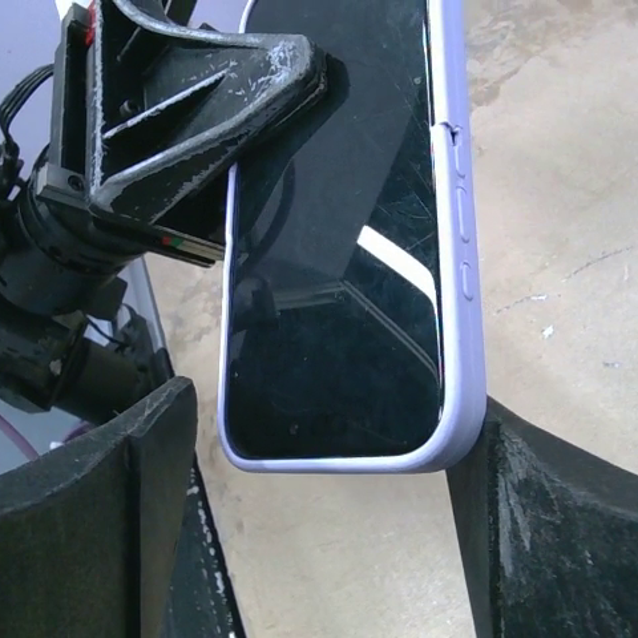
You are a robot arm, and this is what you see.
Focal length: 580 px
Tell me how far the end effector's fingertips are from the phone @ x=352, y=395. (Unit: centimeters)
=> 2.9 centimeters
